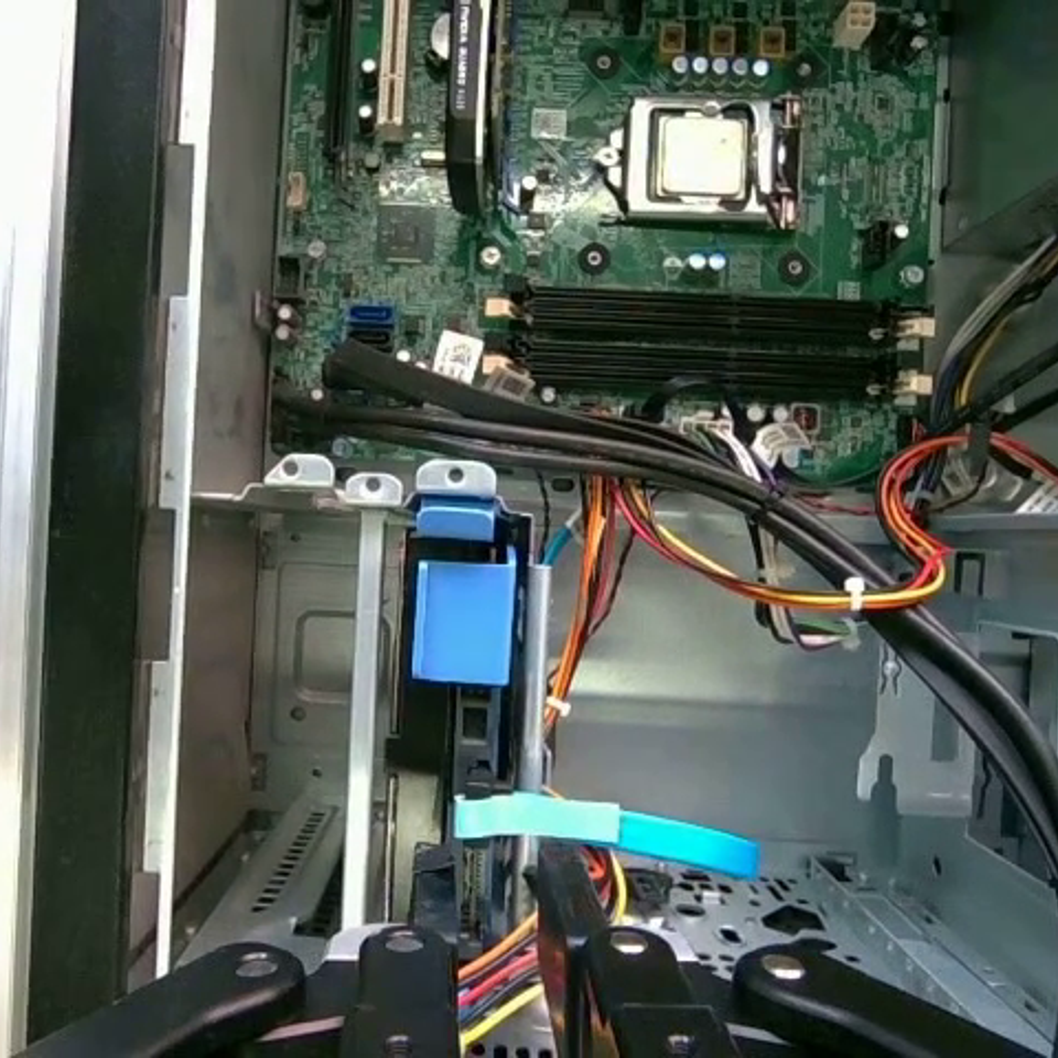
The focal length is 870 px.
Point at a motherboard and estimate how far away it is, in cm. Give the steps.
Location: (576, 203)
Edges: (280, 217), (928, 242)
Size in the image = √((928 − 280)² + (242 − 217)²) = 648 px
Physical size ≈ 24.5 cm
Distance = focal length × physical size ÷ size in the image = 870 × 24.5 ÷ 648 = 32.9 cm
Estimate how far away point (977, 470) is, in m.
0.28
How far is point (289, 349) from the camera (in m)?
0.33
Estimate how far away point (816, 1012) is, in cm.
10.1
